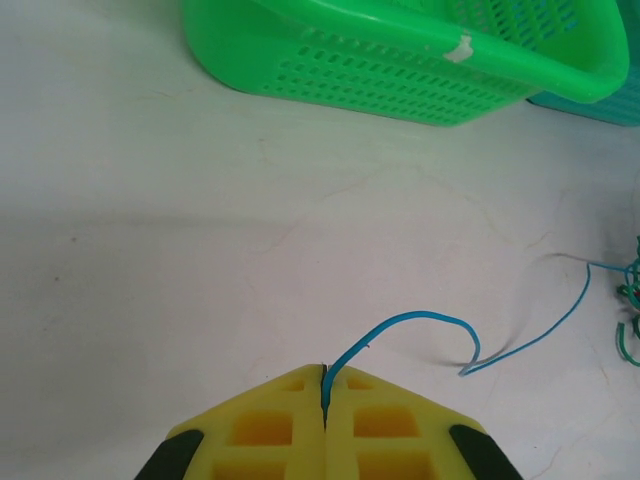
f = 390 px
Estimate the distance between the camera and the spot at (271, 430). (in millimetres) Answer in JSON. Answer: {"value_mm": 74}
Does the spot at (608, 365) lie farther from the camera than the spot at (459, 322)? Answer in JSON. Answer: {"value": true}
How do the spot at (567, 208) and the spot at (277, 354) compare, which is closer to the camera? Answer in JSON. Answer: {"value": "spot at (277, 354)"}
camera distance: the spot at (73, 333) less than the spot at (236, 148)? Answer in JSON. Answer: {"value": true}
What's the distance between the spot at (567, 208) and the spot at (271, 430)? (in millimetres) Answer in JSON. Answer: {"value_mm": 337}
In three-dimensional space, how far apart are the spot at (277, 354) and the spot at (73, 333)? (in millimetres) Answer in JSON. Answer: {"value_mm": 82}
